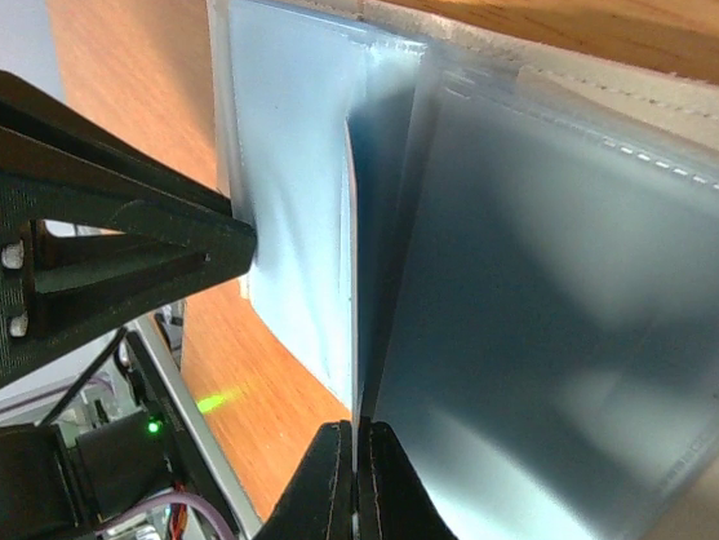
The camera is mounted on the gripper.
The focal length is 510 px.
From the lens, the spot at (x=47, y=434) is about 33.5 centimeters away.
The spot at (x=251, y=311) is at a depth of 20.1 centimeters.
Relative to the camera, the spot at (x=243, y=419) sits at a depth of 25.1 centimeters.
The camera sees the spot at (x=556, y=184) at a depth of 7.6 centimeters.
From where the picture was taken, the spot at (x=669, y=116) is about 6.3 centimeters away.
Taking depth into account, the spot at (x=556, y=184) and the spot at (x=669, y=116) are 1.7 centimeters apart.
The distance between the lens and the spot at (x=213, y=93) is 17.2 centimeters.
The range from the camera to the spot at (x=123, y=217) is 12.3 centimeters.
